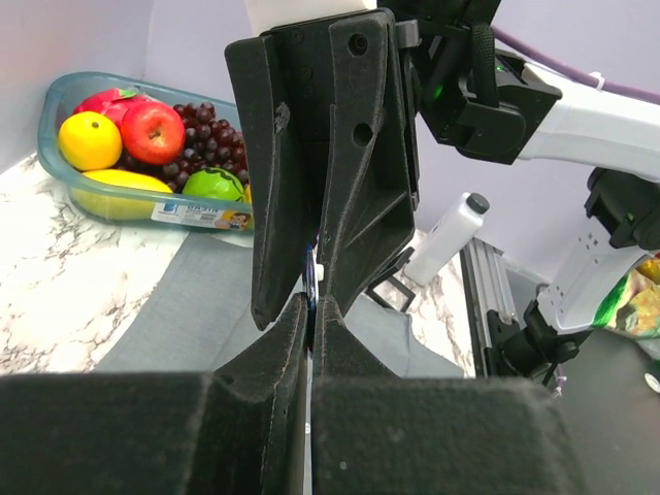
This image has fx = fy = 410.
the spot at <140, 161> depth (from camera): 51.6 cm
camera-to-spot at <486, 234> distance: 89.7 cm
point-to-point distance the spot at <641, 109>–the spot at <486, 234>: 60.2 cm
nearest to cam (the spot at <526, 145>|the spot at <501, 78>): the spot at <501, 78>
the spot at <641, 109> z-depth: 30.8 cm
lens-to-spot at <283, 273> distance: 18.0 cm
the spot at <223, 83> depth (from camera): 75.3 cm
